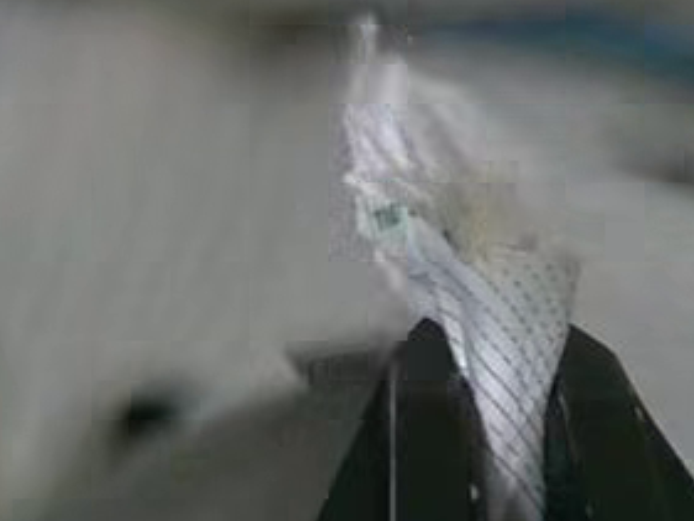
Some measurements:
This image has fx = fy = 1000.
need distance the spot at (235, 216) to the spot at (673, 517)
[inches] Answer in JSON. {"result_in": 23.9}
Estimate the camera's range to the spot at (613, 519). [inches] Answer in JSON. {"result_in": 2.9}
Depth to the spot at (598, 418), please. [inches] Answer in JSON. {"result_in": 3.2}
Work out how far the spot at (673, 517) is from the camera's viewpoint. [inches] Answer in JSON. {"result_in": 3.0}
